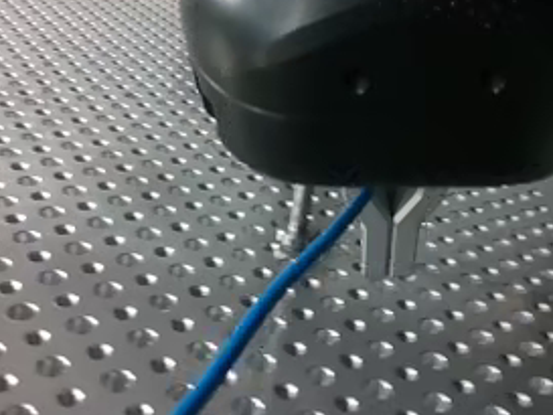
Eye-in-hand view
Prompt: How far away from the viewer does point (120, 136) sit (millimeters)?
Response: 340 mm or so.

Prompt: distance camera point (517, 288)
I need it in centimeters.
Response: Somewhere near 26.9 cm.

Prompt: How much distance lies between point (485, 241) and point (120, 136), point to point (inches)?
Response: Just about 7.8 in.

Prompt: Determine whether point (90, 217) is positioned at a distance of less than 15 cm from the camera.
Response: No.

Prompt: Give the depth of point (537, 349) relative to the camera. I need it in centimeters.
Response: Around 23.3 cm.

